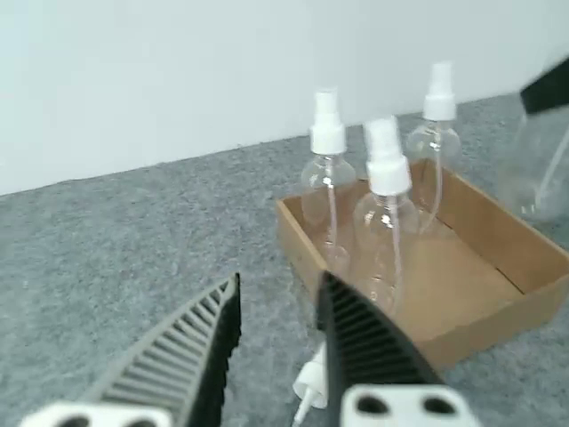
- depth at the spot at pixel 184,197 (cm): 43.0
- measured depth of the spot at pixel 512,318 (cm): 25.6
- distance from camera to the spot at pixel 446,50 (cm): 53.7
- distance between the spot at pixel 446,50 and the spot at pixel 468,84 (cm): 6.7
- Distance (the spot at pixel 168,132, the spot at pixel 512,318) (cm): 40.4
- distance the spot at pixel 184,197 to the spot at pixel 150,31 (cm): 17.3
